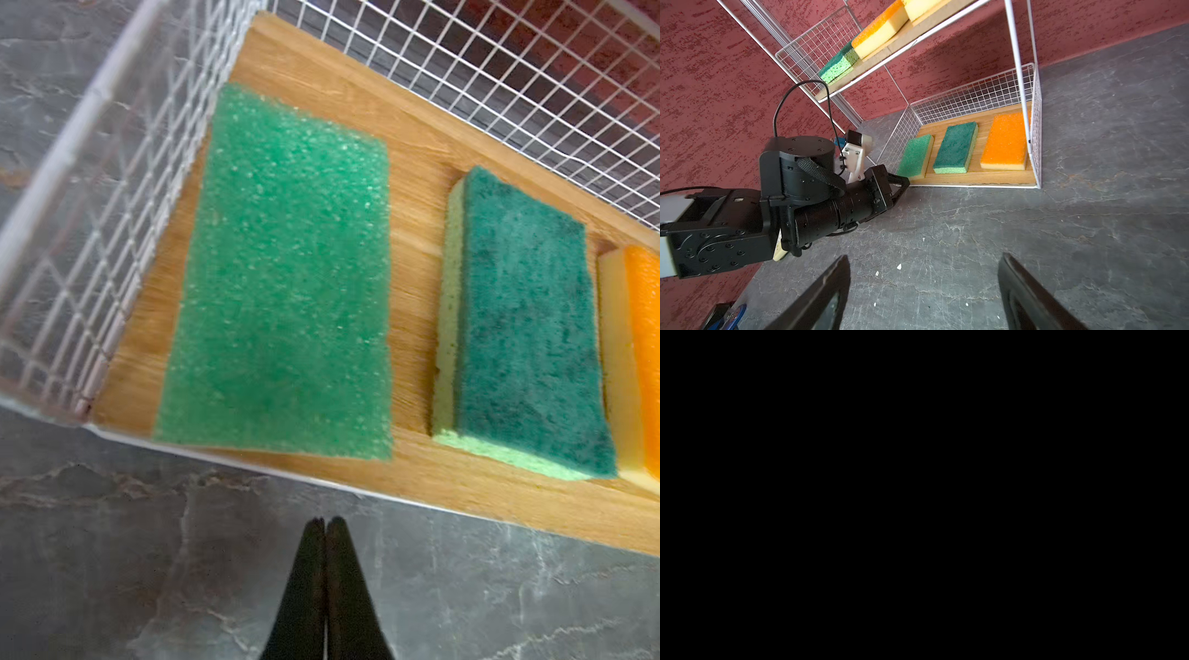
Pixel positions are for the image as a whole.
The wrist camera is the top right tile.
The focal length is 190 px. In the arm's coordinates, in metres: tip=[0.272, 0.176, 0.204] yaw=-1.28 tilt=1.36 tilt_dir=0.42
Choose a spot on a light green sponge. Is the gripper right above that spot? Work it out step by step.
Light green sponge: at (915, 156)
Spot straight below the gripper: (1010, 329)
Error right in the image ≈ -0.102 m
Error up in the image ≈ 0.301 m
Image right, in the arm's axes = (cos(yaw), sin(yaw)) = (cos(-1.28), sin(-1.28)) = (0.287, -0.958)
Image up, in the arm's axes = (-sin(yaw), cos(yaw)) = (0.958, 0.287)
Move = error right * image right + error up * image up = -0.102 * (0.287, -0.958) + 0.301 * (0.958, 0.287) = (0.259, 0.184) m
Goal = tip + move = (0.272, 0.176) + (0.259, 0.184) = (0.531, 0.360) m
Length of the move = sqrt(0.259^2 + 0.184^2) = 0.318 m
Lined up (within 0.02 m)? 0.318 >= 0.02, so no
